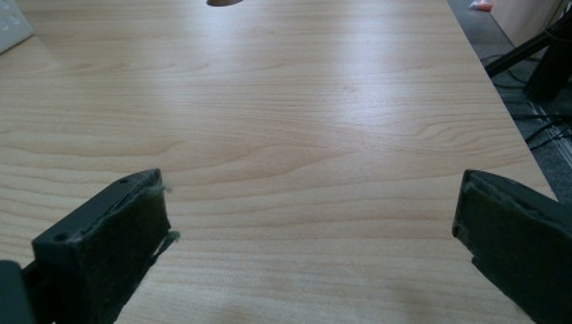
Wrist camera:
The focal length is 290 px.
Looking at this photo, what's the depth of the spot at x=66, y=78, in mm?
Estimated at 258mm.
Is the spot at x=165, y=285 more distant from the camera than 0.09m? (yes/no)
Yes.
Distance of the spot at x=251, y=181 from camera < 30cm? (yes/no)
Yes.
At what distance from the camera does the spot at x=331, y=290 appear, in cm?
Around 11.5cm.
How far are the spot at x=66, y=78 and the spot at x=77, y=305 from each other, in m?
0.271m or so.
